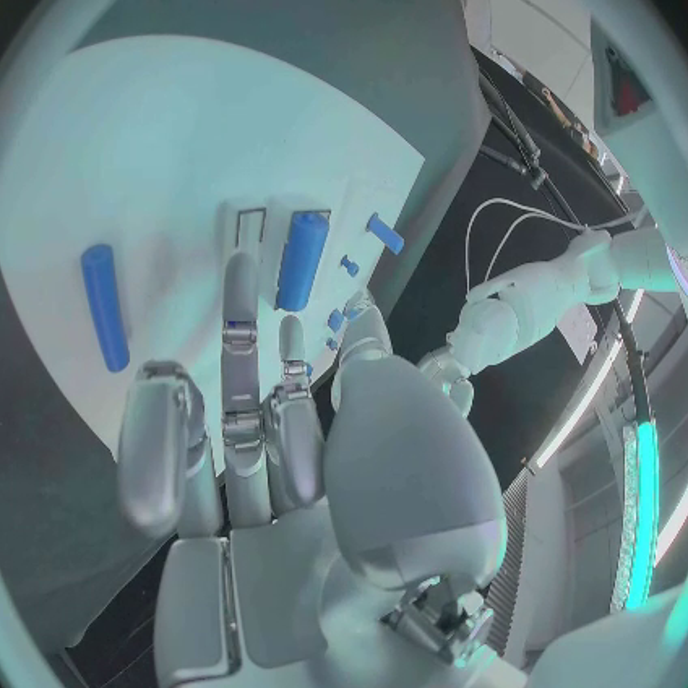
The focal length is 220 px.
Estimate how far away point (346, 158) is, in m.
0.14
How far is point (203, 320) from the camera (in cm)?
12.6
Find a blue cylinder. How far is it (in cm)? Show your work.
Location: (299, 260)
Edge pixels: (283, 255), (318, 263)
Apparent size = √((318 − 283)² + (263 − 255)²) = 36 px
Physical size ≈ 2.4 cm
Distance from the camera = focal length × physical size ÷ apparent size = 220 × 2.4 ÷ 36 = 14.7 cm
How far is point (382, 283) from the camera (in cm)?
45.3
